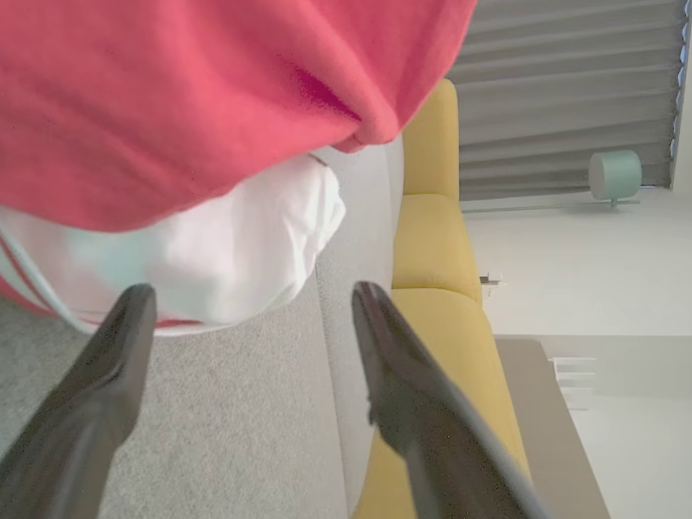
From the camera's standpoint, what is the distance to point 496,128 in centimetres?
359.1

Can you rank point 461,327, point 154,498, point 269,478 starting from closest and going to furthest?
1. point 154,498
2. point 269,478
3. point 461,327

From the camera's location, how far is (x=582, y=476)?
141.3 cm

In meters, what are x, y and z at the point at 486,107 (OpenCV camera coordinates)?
(0.928, -1.028, 3.544)

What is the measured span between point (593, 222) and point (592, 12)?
1306 mm

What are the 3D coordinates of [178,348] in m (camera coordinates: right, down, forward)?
(-0.064, 0.034, 0.179)

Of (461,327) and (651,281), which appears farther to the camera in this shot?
(651,281)

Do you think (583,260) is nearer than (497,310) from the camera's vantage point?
No

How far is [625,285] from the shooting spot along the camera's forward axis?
2.376m

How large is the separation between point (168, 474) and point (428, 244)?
2.028m

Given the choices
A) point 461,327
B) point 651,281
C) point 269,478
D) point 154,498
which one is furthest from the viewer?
point 651,281

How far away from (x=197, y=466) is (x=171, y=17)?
172 mm

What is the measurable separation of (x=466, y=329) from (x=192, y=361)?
144.9cm

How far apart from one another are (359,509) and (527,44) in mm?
3257

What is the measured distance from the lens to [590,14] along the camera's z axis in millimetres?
3282

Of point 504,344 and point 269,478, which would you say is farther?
point 504,344

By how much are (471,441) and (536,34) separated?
3767 mm

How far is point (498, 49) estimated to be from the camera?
3.401 meters

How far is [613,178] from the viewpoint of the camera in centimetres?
311.1

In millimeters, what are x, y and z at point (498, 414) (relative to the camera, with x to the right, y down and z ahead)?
(345, 359, 1217)

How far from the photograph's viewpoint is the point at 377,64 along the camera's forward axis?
134 millimetres

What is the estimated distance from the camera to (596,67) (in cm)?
339.6

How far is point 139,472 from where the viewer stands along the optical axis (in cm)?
15.4
